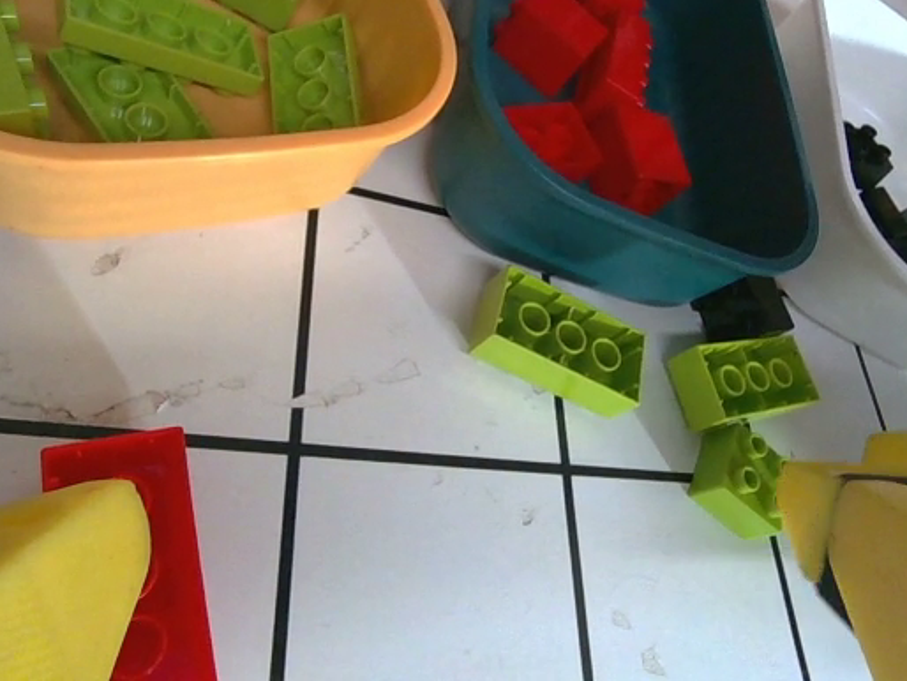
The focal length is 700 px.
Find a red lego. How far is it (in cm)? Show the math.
Position in the image: (547, 36)
Edge pixels: (512, 4), (580, 66)
Apparent span = √((580 − 512)² + (66 − 4)²) = 92 px
True span ≈ 4.2 cm
Distance from the camera = focal length × true span / apparent span = 700 × 4.2 / 92 = 32.0 cm
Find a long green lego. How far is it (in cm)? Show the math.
Position in the image: (537, 332)
Edge pixels: (480, 304), (639, 384)
Apparent span = √((639 − 480)² + (384 − 304)²) = 178 px
True span ≈ 6.7 cm
Distance from the camera = focal length × true span / apparent span = 700 × 6.7 / 178 = 26.3 cm
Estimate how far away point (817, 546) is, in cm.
19.7
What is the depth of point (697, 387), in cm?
28.5
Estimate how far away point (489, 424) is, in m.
0.25
